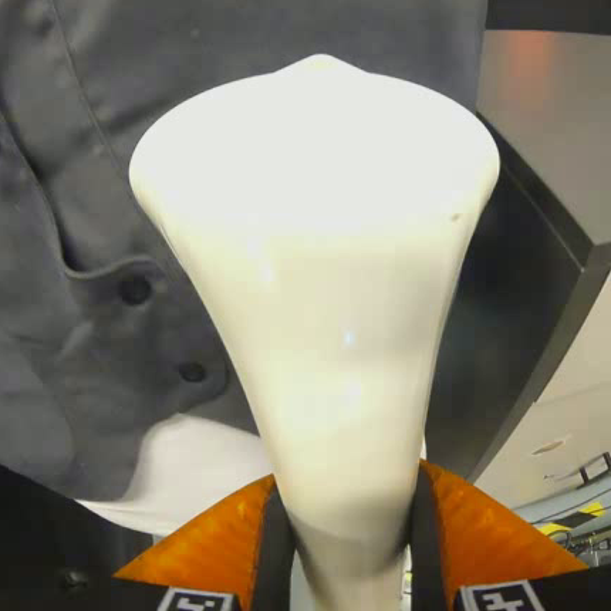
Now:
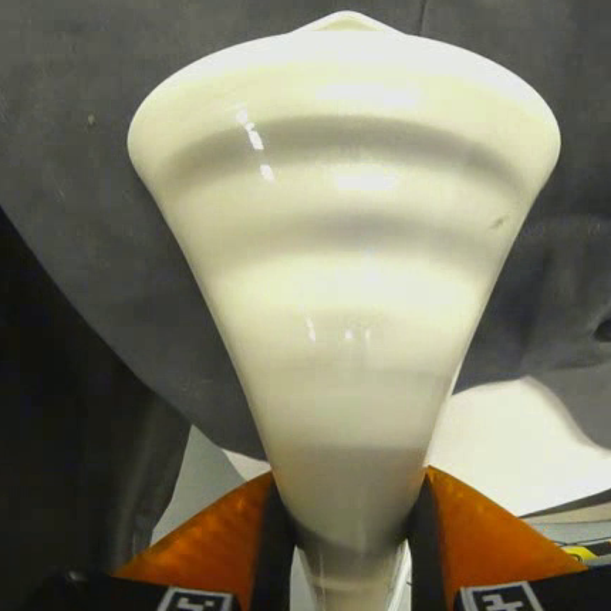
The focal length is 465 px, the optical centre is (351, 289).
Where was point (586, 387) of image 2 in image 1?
[200, 405]
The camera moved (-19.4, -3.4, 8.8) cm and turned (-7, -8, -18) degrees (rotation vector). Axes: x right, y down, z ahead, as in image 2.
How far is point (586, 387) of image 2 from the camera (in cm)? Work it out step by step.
In image 1: (200, 405)
Lens distortion: too large to triangulate
Depth by eye: about 21.1 cm
